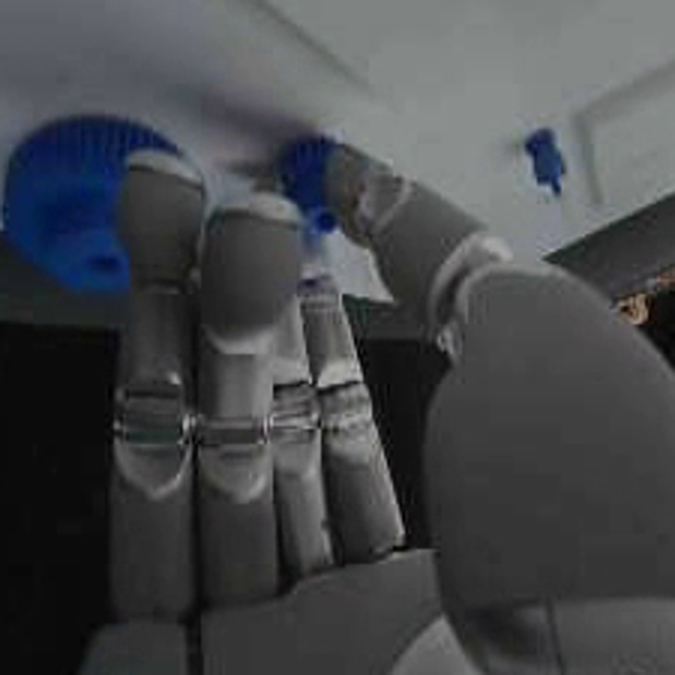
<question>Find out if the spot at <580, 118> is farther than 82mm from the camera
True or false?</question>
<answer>True.</answer>
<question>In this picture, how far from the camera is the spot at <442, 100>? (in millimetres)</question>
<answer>111mm.</answer>
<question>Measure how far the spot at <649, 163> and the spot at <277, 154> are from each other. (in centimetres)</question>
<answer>19.0cm.</answer>
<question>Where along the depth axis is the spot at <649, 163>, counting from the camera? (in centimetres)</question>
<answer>16.3cm.</answer>
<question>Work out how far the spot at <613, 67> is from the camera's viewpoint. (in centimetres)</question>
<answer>10.2cm.</answer>
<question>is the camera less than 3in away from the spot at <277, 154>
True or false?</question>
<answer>False.</answer>
